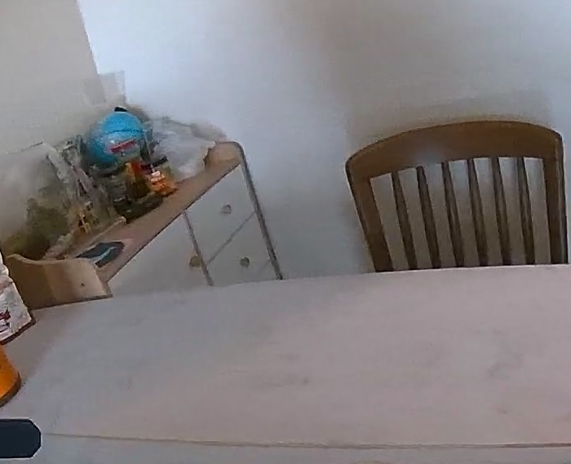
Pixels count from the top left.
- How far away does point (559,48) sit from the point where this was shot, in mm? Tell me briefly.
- From the lens, point (559,48) is about 1143 millimeters away.
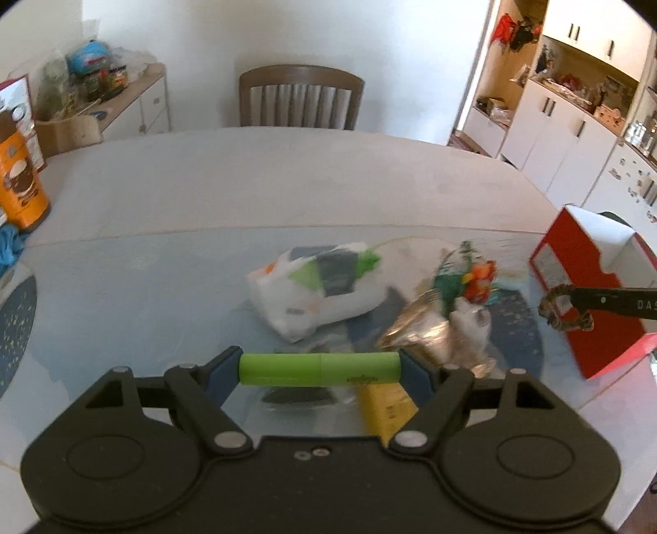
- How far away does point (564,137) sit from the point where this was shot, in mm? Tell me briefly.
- From the lens, point (564,137) is about 1525 millimeters away.
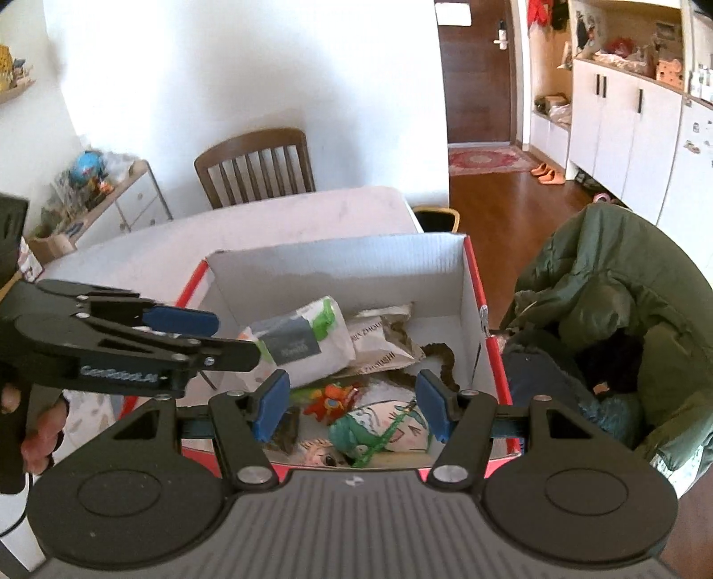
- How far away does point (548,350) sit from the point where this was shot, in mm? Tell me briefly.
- From the lens, point (548,350) is about 565 millimeters away.
